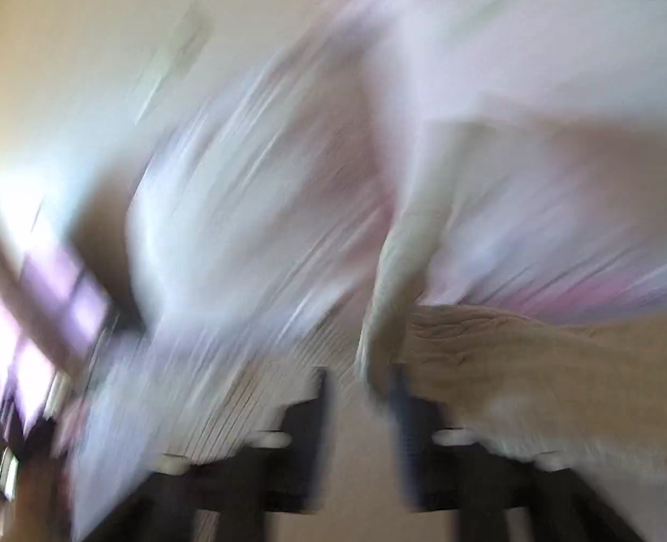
Let me know the depth of the surface at (x=81, y=308). Give it in m. Leave out the unit.
0.947

Please tell me whether the surface at (x=210, y=274) or the surface at (x=285, y=362) is farther from the camera.
surface at (x=210, y=274)

Camera-to-surface at (x=391, y=54) range (m)? Leave out the unit.
0.261

